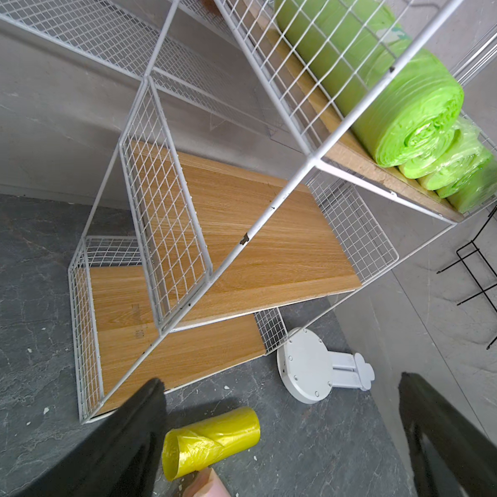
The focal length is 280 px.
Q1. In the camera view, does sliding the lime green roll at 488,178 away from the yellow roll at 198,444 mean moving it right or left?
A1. Right.

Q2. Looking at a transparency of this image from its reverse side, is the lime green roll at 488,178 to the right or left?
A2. Left.

